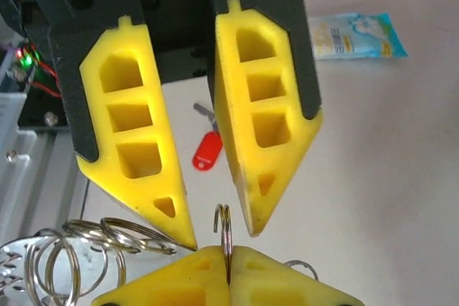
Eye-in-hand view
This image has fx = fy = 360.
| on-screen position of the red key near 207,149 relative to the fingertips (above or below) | Above. |
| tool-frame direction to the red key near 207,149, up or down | Down. |
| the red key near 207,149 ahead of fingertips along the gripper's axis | 242 millimetres. |
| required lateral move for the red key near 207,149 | Left. |
